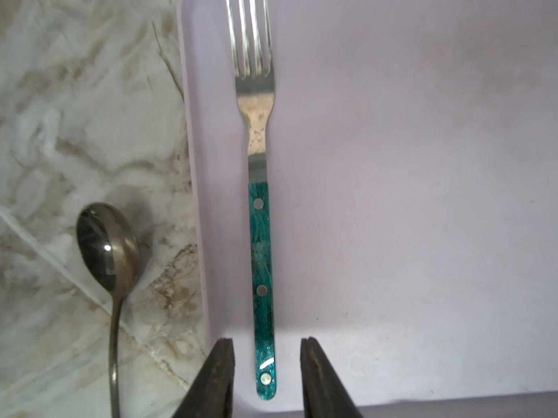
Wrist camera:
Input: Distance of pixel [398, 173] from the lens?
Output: roughly 139mm
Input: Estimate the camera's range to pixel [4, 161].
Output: roughly 149mm
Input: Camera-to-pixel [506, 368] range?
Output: roughly 132mm
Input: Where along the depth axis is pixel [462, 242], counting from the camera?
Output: roughly 136mm
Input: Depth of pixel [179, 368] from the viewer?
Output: roughly 139mm
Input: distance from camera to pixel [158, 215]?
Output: roughly 145mm
